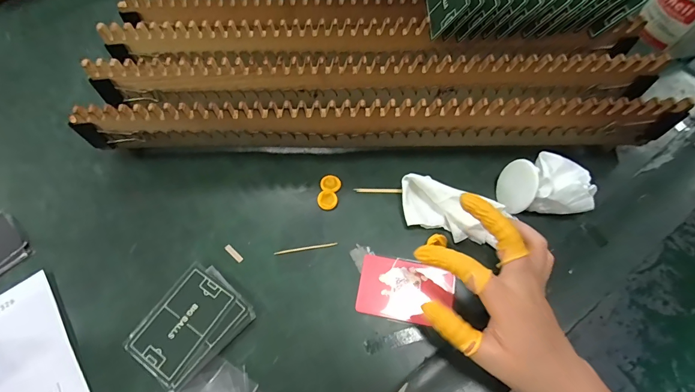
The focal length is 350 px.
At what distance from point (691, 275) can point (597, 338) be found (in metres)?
0.353

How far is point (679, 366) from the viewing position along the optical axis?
3.147 ft

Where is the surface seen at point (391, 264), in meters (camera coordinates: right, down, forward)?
(0.042, 0.065, 0.333)

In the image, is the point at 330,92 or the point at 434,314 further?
the point at 330,92

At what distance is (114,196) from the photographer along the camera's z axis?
14.49 inches

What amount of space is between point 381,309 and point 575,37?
1.153 feet

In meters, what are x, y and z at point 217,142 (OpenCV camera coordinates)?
(-0.136, -0.056, 0.364)

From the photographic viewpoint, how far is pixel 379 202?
361mm

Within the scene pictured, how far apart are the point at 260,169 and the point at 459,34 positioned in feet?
0.839

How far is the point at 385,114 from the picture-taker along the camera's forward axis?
328 mm

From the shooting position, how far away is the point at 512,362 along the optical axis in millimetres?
257

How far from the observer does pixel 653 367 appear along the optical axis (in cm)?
97.1

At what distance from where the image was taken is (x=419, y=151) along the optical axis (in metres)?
0.392

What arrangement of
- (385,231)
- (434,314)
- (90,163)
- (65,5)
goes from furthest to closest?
(65,5) → (90,163) → (385,231) → (434,314)

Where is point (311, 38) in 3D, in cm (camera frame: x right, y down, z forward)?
(-4.0, -17.2, 38.0)

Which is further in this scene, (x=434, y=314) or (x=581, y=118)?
(x=581, y=118)

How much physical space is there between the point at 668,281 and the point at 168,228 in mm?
1365

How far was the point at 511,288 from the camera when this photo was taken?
26.7cm

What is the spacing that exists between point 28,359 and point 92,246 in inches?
4.06

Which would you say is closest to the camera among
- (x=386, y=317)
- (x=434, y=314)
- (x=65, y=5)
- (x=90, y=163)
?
(x=434, y=314)

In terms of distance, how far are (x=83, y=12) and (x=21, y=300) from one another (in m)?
0.414

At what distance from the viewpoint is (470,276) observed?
26.8 centimetres

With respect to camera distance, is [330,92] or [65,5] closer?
[330,92]
